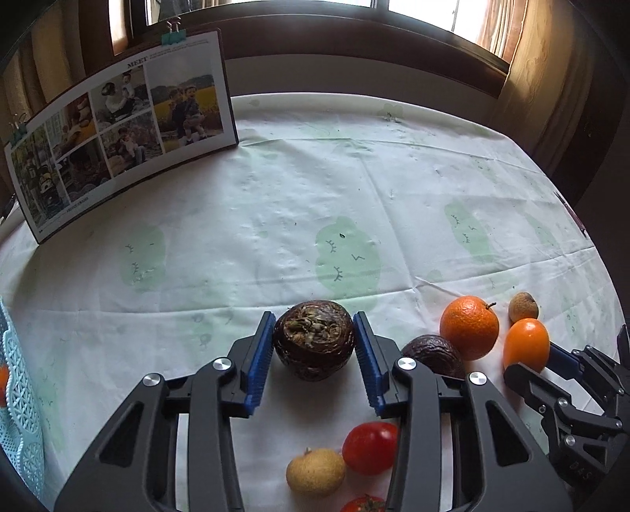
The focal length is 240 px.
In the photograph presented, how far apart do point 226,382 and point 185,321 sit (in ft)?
0.24

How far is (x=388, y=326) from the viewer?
13.6 centimetres

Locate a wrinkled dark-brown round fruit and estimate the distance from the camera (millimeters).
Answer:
(314, 340), 102 millimeters

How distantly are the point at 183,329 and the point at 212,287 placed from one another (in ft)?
0.11

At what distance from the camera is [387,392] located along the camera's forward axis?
66mm

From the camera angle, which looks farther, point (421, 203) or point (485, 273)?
point (421, 203)

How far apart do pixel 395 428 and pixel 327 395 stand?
40mm

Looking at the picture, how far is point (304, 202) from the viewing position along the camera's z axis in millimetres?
190

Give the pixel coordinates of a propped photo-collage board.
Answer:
(118, 138)

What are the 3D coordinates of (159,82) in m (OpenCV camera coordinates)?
(-0.152, -0.174, 0.156)

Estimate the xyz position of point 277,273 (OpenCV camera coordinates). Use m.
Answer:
(-0.023, 0.010, 0.152)

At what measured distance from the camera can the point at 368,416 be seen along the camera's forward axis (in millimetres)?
105

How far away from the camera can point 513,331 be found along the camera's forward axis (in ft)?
0.36

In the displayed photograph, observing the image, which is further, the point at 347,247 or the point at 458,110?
the point at 458,110

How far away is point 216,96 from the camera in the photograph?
197 mm

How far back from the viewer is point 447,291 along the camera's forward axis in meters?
0.15

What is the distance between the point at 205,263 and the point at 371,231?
0.12 meters

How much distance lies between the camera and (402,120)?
0.31 meters

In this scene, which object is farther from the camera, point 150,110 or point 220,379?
point 150,110
